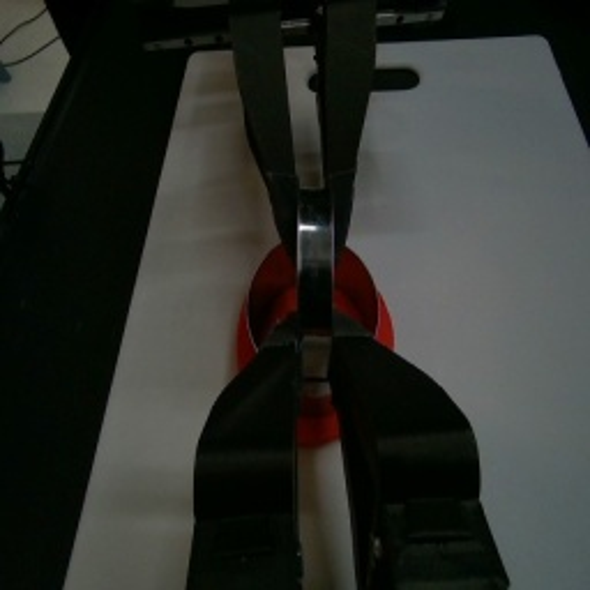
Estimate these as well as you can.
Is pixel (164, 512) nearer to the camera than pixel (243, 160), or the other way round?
Pixel (164, 512).
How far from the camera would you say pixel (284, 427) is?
Around 7.7 cm.
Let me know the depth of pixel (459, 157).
Around 23.7 cm.
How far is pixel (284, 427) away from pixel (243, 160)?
Around 19.6 cm.
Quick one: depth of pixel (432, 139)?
Around 24.5 cm.
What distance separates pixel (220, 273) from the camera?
Around 21.3 cm.
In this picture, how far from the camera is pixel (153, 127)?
Around 26.6 cm.
